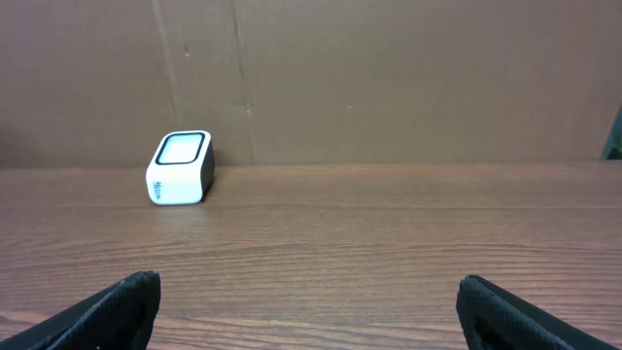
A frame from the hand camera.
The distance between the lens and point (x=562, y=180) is 21 inches.
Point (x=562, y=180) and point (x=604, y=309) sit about 12 inches from each other.
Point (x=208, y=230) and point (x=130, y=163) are 14 inches apart.
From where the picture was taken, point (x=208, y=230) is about 18 inches away.
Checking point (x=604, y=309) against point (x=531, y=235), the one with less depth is point (x=604, y=309).
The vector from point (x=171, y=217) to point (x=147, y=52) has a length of 13 inches.
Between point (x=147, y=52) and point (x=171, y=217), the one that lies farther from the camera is point (x=147, y=52).
